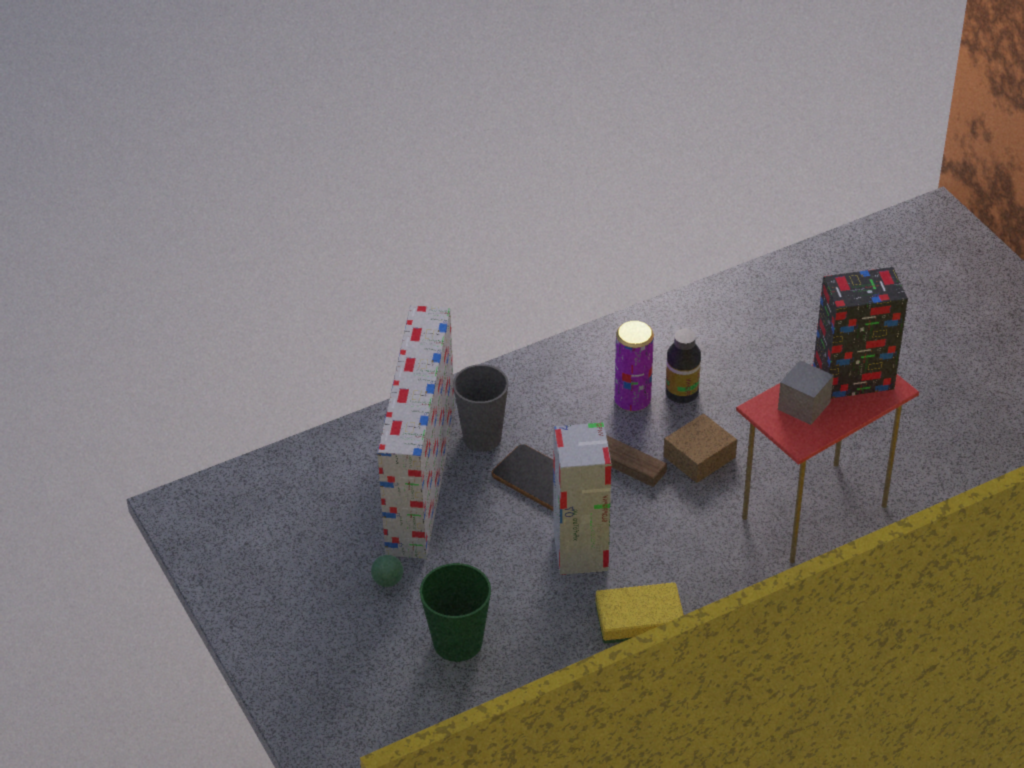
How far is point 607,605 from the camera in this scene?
2.943 m

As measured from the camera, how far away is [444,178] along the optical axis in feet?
16.431

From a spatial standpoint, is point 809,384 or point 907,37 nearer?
point 809,384

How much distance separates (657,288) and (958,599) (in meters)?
2.102

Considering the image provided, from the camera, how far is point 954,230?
138.20 inches

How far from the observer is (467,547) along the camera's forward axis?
305.5cm

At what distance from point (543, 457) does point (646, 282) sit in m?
1.640

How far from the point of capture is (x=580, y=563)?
3.005m

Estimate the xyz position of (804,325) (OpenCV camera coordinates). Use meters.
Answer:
(0.434, -0.087, 3.360)

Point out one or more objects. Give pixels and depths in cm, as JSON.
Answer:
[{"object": "sponge", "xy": [636, 610], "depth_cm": 293.6}, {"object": "block", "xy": [635, 462], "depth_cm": 313.7}]

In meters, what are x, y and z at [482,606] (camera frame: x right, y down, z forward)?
(-0.037, 0.280, 2.845)

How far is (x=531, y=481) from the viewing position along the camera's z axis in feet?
10.267

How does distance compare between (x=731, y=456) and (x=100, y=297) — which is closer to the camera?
(x=731, y=456)

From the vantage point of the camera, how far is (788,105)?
203.98 inches

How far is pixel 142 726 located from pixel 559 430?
1355 millimetres

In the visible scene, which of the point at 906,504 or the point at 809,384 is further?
the point at 906,504

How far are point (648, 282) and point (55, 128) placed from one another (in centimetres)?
143.4

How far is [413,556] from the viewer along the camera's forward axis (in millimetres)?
3040
